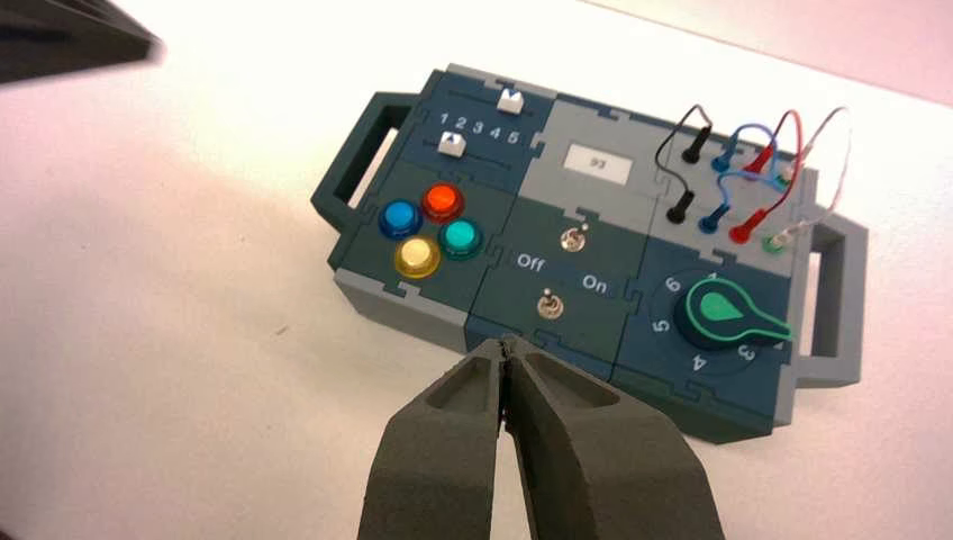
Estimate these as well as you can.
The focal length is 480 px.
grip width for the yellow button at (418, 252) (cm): 3
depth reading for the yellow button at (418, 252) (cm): 34
